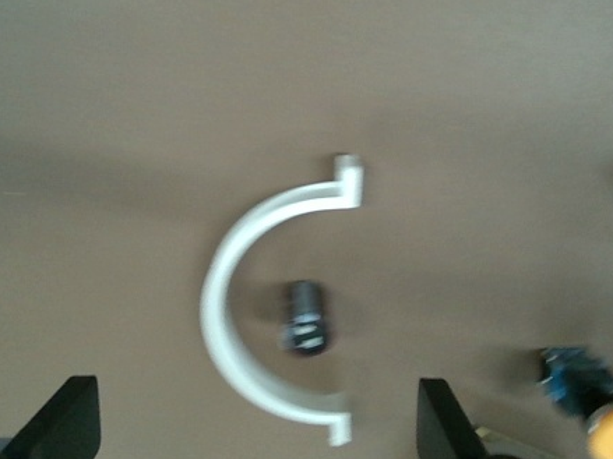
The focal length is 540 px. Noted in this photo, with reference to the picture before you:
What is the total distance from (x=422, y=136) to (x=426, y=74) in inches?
1.42

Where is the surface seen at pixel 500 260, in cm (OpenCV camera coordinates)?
(12.6, 2.0, 35.5)

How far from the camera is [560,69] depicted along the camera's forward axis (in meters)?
0.312

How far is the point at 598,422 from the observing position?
0.328 metres

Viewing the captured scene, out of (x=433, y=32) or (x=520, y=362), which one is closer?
(x=433, y=32)

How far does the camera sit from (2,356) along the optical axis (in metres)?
0.368

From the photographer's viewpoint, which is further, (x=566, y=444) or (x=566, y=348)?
(x=566, y=444)

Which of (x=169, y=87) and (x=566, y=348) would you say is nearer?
(x=169, y=87)

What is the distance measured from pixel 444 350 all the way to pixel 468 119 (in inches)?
6.28

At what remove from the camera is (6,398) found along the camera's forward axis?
380mm

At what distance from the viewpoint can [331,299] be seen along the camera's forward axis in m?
0.361

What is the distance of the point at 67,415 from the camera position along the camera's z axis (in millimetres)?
130

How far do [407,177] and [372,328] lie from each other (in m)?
0.107

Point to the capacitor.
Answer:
(305,318)

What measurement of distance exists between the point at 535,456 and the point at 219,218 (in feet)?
0.946

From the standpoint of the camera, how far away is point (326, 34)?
11.86 inches

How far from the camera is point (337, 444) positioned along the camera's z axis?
36.7 centimetres

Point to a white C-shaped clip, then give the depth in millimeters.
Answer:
(215, 307), 336 millimeters

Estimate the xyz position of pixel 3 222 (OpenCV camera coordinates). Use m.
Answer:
(-0.191, -0.004, 0.334)
